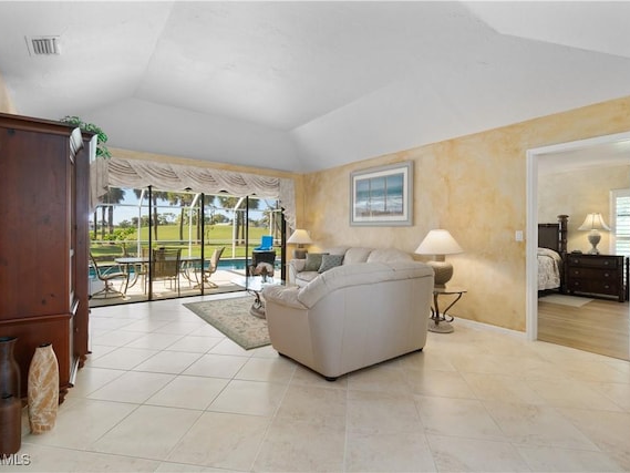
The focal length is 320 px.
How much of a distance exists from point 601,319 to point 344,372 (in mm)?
4076

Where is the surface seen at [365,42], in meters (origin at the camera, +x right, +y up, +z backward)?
(0.48, 1.85, -3.11)

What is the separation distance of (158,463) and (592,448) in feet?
7.70

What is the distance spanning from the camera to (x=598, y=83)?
3.07 meters

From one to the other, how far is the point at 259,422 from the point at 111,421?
0.93m

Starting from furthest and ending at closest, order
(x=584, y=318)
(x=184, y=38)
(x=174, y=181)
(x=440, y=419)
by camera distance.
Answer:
(x=174, y=181) > (x=584, y=318) > (x=184, y=38) > (x=440, y=419)

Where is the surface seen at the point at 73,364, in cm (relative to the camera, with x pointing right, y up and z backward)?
(-195, -104, -257)

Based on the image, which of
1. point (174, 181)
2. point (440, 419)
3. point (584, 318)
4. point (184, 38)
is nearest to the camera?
point (440, 419)

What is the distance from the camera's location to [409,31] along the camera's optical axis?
292 centimetres

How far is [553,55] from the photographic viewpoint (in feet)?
9.80

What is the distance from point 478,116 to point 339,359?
3.34 m

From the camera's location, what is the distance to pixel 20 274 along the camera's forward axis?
203 centimetres

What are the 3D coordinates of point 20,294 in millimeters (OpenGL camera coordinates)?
(-1881, -368, -2027)

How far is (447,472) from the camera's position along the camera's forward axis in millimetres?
1627

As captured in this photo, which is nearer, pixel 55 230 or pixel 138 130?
pixel 55 230

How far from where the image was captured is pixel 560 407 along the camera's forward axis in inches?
89.1

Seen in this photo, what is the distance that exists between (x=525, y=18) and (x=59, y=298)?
13.2 feet

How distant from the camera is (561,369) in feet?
9.55

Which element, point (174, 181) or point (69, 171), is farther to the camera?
point (174, 181)

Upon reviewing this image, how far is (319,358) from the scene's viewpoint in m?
2.58

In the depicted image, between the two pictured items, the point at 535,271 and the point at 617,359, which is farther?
the point at 535,271

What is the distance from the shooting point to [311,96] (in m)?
4.49

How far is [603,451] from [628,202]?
6244 mm
